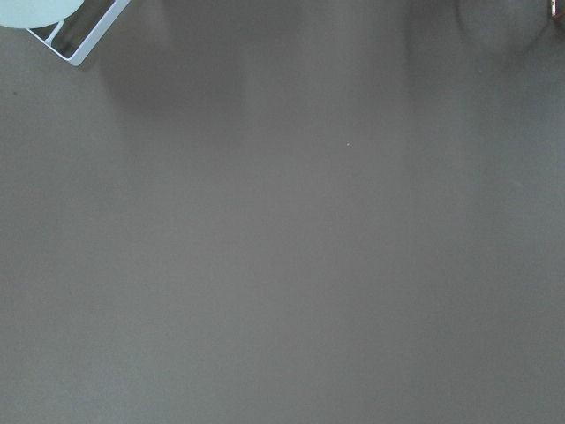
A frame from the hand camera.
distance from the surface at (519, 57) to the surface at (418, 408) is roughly thirteen inches
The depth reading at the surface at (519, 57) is fourteen inches.
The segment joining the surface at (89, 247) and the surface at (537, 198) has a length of sixteen inches.
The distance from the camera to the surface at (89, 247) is fourteen inches.
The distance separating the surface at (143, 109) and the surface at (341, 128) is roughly seven inches.
